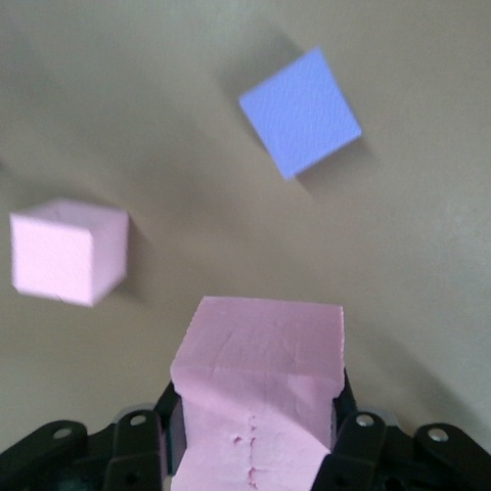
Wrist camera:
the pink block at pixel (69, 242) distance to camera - 11.5 in
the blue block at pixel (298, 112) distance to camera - 10.1 in
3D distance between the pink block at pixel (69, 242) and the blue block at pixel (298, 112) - 7.6 in
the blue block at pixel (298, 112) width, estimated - 2.3 in
